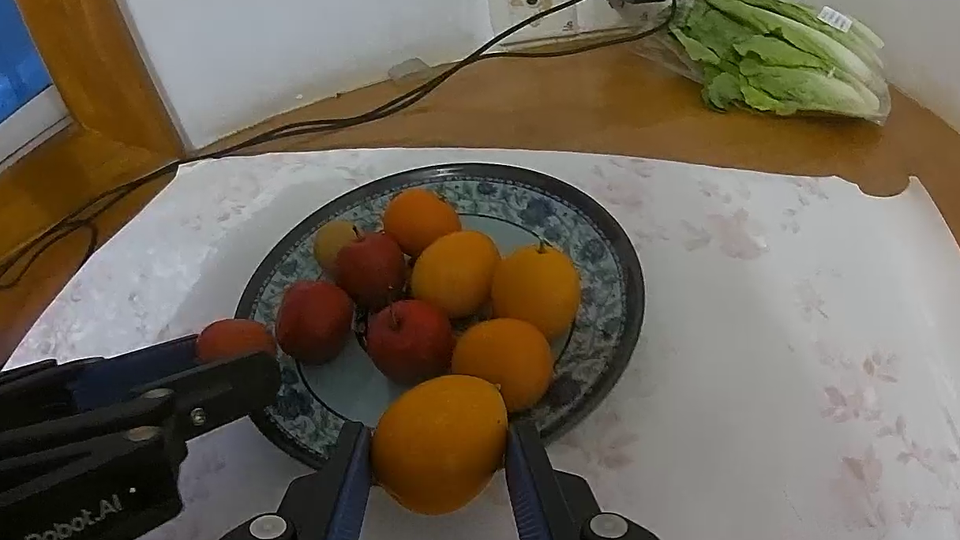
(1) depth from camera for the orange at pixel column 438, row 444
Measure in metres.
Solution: The camera is separated from the orange at pixel column 438, row 444 by 0.109 metres.
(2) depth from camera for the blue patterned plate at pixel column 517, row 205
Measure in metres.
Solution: The camera is separated from the blue patterned plate at pixel column 517, row 205 by 0.237 metres.
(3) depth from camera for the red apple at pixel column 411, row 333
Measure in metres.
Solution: The camera is separated from the red apple at pixel column 411, row 333 by 0.167 metres.
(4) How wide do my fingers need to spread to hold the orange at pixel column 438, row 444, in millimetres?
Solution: To grasp the orange at pixel column 438, row 444, the gripper must open about 37 millimetres.
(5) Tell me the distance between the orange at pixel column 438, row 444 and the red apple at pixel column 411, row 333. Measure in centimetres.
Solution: Between the orange at pixel column 438, row 444 and the red apple at pixel column 411, row 333, the distance is 6.3 centimetres.
